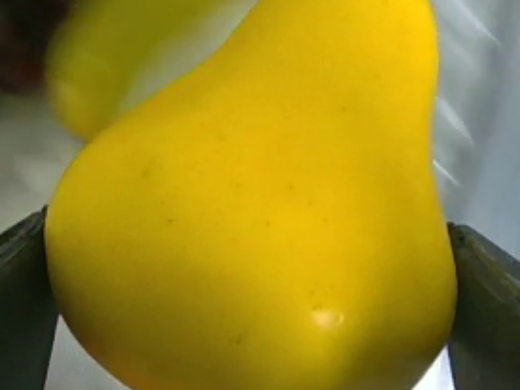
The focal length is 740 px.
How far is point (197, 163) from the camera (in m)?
0.115
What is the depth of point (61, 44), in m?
0.274
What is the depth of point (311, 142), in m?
0.120
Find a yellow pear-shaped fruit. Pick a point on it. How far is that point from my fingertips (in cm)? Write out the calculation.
Where the fingertips would meet: pixel (257, 236), depth ≈ 14.9 cm
Yellow pear-shaped fruit: pixel (248, 237), depth ≈ 10.9 cm
Forward = object depth − fingertip depth = 10.9 − 14.9 = -4.0 cm
Right of the fingertips ≈ 0.0 cm
Down from the fingertips ≈ -0.5 cm
Straight-line distance = √(forward² + right² + down²) = √((-4.0)² + 0.0² + (-0.5)²) = 4.0 cm
